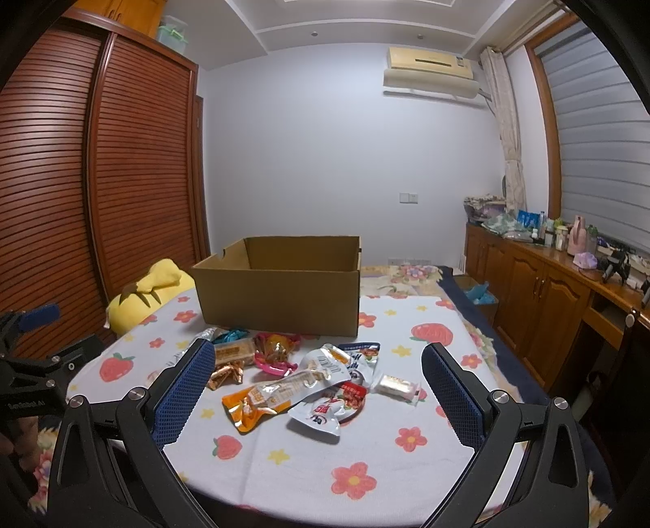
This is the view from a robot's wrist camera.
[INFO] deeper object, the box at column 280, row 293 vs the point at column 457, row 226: the point at column 457, row 226
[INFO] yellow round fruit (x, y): not visible
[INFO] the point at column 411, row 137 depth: 1889mm
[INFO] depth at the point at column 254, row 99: 1943mm
